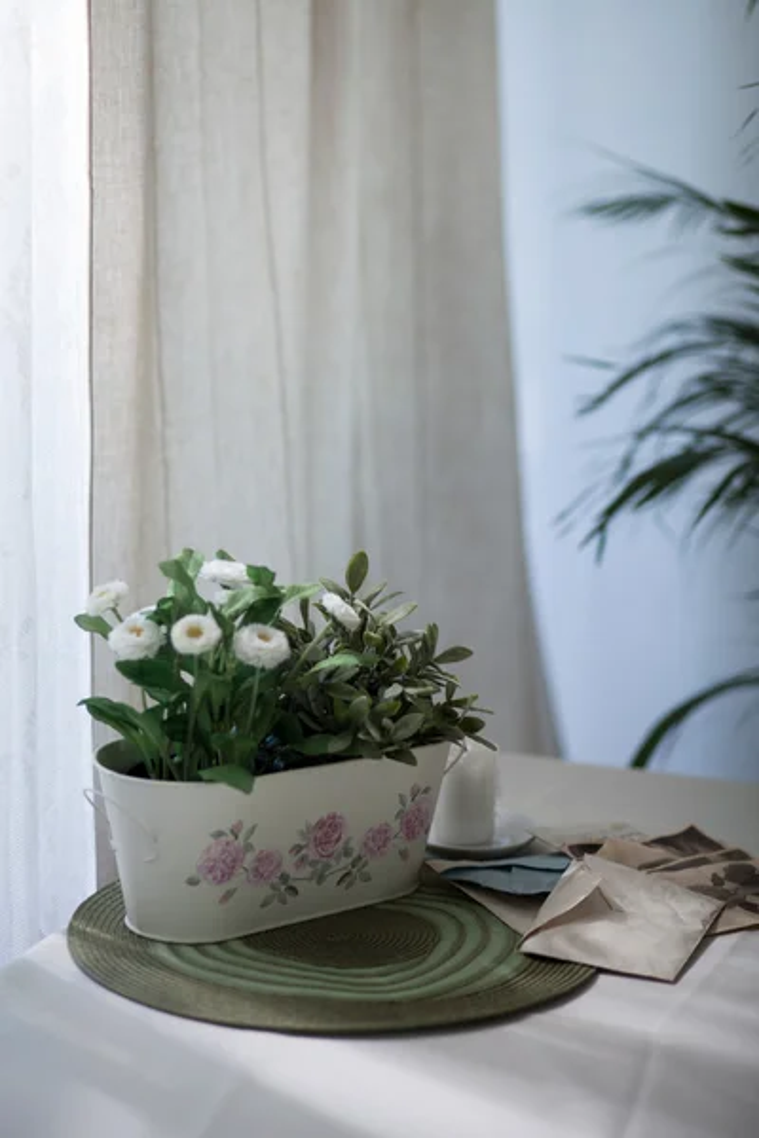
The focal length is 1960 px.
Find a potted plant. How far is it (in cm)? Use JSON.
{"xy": [270, 748], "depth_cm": 143.5}
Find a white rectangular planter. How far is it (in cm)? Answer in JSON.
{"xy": [266, 843], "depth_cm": 139.5}
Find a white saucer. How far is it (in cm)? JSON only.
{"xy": [498, 843], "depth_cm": 160.6}
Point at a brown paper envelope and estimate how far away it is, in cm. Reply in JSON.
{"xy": [621, 920], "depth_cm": 142.5}
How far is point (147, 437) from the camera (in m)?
2.183
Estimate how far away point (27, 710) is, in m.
1.922
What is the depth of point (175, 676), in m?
1.383
